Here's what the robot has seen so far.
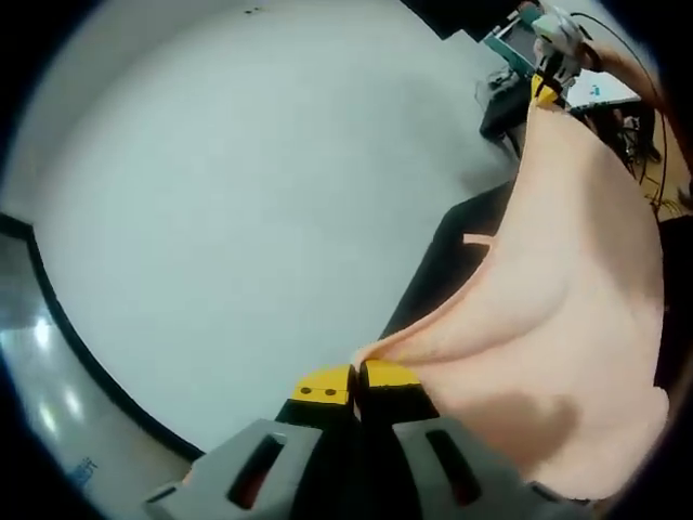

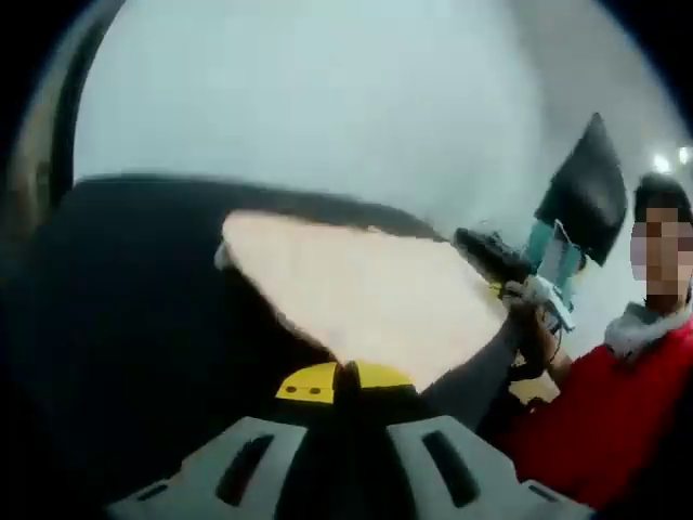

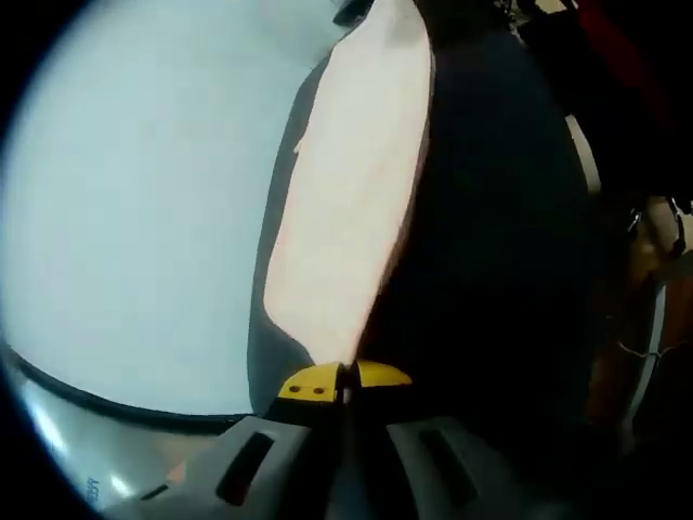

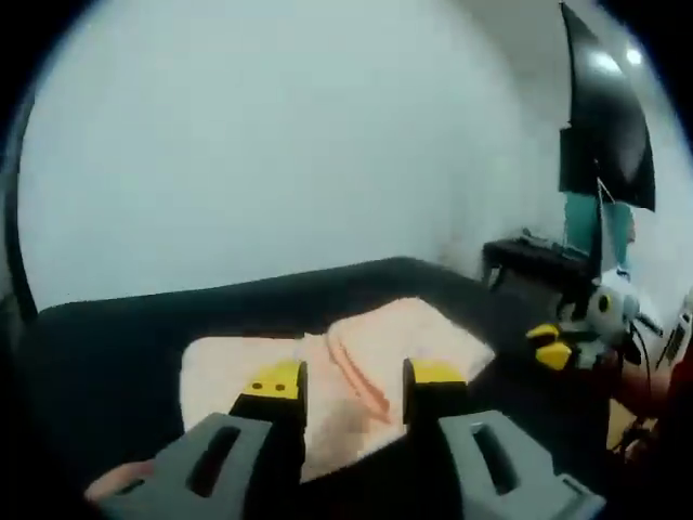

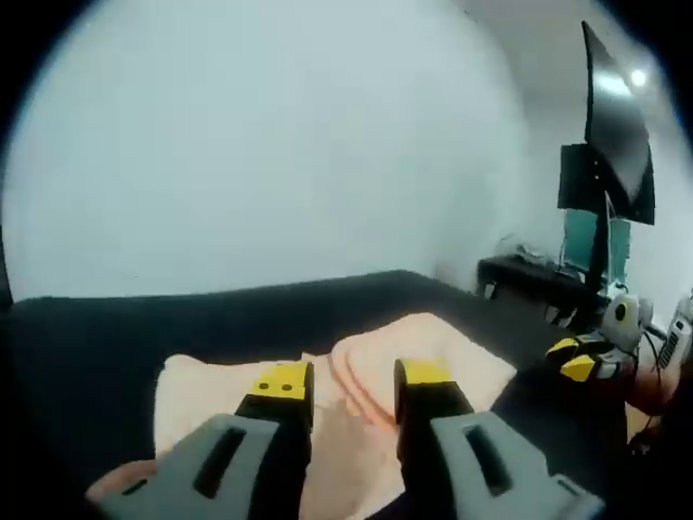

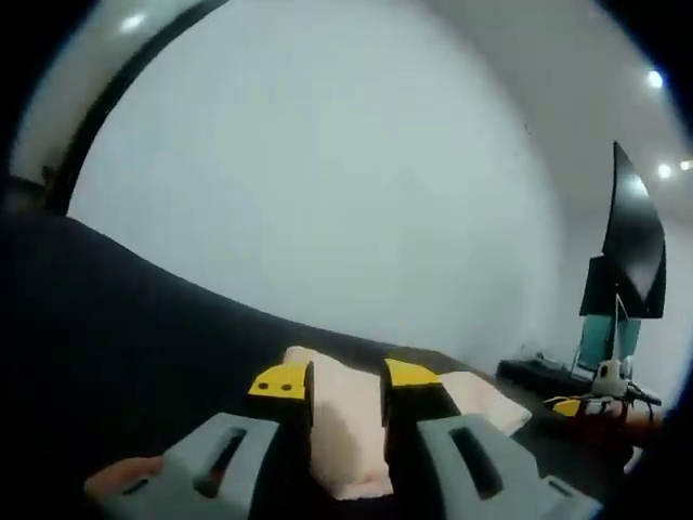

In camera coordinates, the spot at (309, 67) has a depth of 17.4 in.
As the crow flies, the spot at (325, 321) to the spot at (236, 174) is 15.5 in.
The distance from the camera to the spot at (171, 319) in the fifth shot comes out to 10.3 in.
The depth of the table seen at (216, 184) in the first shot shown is 22.4 in.
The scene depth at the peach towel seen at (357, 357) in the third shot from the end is 10.0 in.
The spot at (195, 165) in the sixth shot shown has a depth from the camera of 14.4 in.
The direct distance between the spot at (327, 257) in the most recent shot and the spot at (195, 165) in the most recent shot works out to 14.5 in.
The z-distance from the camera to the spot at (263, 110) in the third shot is 24.5 in.
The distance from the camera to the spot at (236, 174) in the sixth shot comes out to 16.3 in.
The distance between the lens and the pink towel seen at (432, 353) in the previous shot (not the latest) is 10.4 in.
